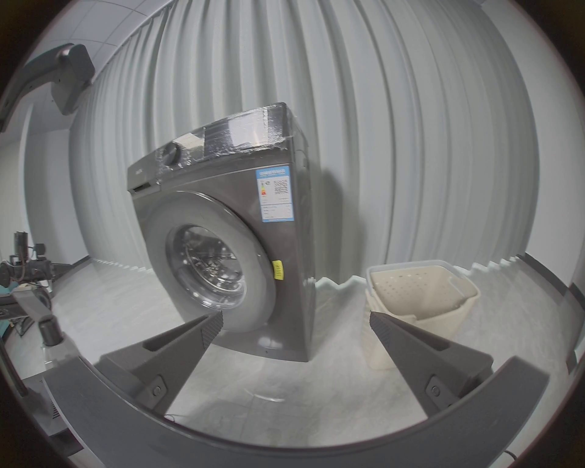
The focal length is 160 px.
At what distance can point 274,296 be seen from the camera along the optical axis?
16.05 inches

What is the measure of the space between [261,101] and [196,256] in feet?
2.61

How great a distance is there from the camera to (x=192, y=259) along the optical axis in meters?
0.52

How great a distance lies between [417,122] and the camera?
570mm

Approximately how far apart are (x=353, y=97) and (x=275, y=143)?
72.3cm

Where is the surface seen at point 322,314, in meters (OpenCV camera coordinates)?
(0.159, 0.429, 0.781)

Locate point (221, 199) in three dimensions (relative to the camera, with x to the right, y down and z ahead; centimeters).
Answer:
(-15.9, -7.6, 33.2)

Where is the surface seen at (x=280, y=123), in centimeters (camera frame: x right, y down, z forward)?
(-2.2, -19.8, 25.0)

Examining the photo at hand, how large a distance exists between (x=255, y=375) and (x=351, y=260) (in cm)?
77.4

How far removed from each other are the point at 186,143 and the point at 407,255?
116.4 cm

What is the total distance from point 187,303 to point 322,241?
734 mm

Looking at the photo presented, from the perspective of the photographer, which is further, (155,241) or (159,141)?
(159,141)

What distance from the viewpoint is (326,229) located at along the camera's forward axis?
2.882ft

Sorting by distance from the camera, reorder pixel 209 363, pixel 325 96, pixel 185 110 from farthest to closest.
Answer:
pixel 185 110 → pixel 325 96 → pixel 209 363

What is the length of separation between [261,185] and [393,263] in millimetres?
976

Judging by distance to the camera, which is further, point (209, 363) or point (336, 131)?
point (336, 131)

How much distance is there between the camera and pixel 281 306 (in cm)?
41.9

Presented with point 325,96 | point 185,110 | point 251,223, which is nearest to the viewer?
point 251,223

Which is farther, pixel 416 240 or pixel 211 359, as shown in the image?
pixel 416 240

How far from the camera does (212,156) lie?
0.29 metres

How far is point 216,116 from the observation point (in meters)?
0.72

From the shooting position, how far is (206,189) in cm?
32.8

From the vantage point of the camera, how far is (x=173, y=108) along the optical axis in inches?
27.79
